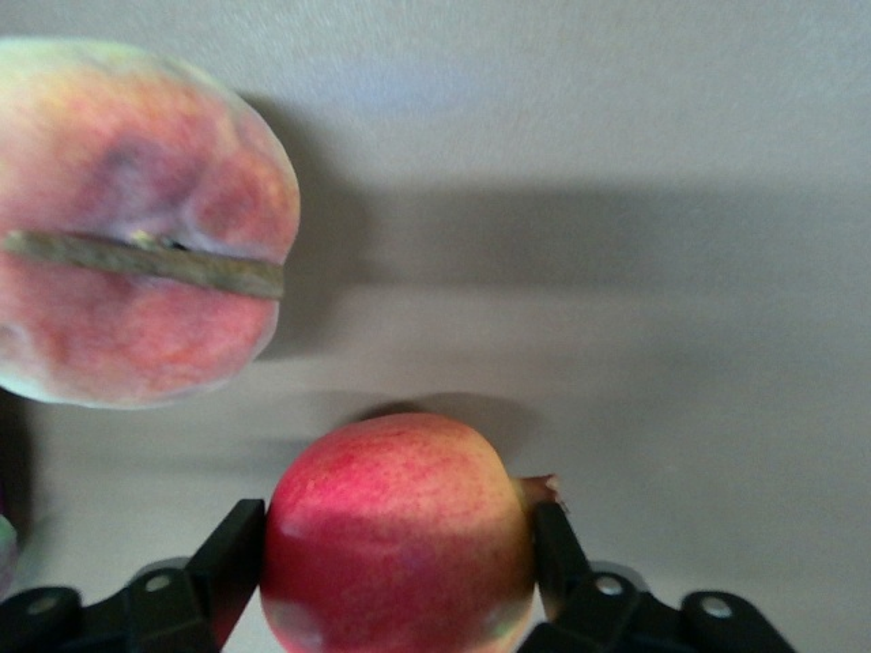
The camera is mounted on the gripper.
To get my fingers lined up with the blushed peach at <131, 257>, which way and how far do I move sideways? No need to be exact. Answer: 0.05 metres left
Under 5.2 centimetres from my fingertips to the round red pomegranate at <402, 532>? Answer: yep
